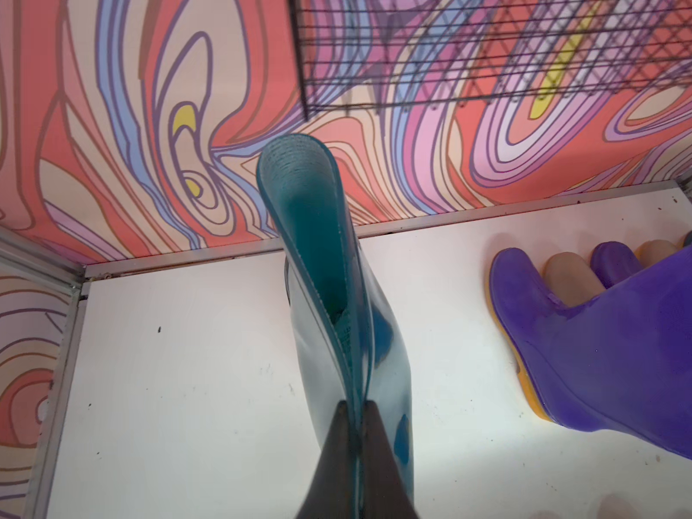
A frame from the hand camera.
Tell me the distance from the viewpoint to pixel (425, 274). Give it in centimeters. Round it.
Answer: 49
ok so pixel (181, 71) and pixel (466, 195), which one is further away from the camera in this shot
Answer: pixel (466, 195)
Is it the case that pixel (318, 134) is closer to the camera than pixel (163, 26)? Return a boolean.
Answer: false
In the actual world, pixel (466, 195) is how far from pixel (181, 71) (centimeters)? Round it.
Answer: 46
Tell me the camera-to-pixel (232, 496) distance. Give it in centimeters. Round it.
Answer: 37
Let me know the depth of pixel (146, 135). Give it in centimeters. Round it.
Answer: 33
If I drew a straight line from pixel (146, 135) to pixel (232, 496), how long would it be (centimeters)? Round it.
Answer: 42
